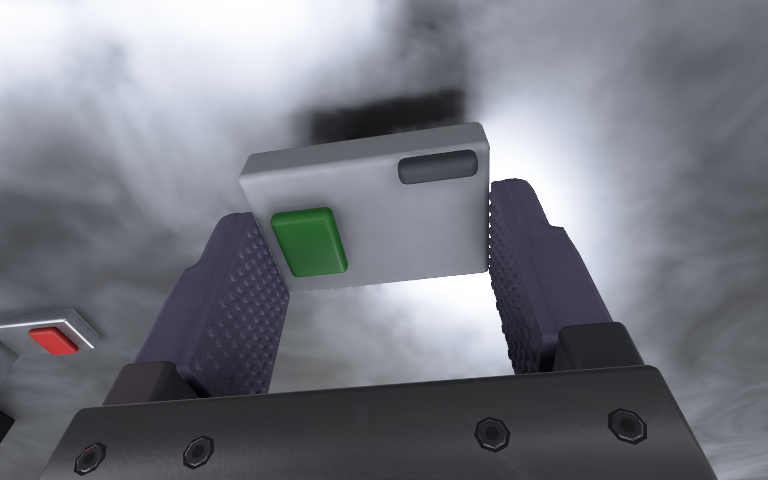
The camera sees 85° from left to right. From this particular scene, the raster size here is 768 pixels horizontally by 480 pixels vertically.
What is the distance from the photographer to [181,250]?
0.185m

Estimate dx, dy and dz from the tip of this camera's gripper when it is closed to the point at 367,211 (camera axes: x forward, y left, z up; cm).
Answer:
(-1.1, 0.3, 1.0)

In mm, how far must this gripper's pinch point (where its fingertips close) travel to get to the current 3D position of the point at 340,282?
20

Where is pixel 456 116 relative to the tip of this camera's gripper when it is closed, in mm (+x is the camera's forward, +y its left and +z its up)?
(12, -26, 43)

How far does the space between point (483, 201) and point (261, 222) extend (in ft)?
0.210

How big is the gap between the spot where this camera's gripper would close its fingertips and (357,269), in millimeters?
11

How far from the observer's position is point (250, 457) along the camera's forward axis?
0.061 m

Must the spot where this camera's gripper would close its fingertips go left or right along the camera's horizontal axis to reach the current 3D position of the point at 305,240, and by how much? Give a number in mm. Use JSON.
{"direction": "left", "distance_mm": 21}

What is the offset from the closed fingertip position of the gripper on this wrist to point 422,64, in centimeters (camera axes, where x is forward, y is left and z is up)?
(0.0, -1.4, 5.6)

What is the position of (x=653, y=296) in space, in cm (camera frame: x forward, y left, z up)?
(20.3, -13.0, -2.7)

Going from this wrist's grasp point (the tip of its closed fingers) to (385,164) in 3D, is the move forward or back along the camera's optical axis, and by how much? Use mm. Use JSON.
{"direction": "back", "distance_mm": 21}

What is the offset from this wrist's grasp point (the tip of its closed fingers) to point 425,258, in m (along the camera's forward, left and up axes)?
(0.001, -0.015, -0.004)

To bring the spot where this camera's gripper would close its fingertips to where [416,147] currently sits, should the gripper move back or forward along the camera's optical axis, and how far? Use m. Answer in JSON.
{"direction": "back", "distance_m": 0.021}

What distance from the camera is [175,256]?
187mm

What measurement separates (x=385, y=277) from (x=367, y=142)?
4.5 centimetres

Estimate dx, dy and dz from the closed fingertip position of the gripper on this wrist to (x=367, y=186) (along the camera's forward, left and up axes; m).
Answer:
(-0.017, 0.003, 0.016)

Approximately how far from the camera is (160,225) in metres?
0.175

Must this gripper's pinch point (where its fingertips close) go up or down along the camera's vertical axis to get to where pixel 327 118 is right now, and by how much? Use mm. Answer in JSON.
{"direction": "up", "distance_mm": 43}

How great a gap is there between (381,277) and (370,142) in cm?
4.5

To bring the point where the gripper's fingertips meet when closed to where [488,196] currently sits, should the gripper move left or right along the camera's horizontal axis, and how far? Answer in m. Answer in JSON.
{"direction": "right", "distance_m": 0.031}
